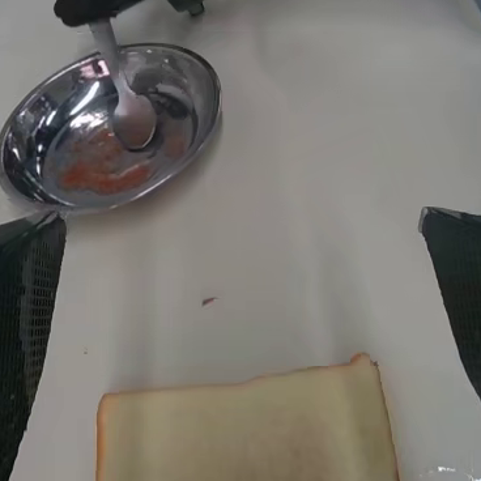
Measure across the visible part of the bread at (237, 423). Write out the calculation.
Actual size ~ 10.6 cm
Opposite edges: (97, 423), (388, 423)
Size in pixels = 388 - 97 = 291 px
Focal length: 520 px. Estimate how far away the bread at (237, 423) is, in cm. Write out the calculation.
Depth = focal length * actual size / size in pixels = 520 * 10.6 / 291 = 18.9 cm
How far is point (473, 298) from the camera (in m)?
0.08
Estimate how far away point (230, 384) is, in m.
0.20
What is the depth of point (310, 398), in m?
0.18
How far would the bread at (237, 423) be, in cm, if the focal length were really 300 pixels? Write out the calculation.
Depth = focal length * actual size / size in pixels = 300 * 10.6 / 291 = 10.9 cm
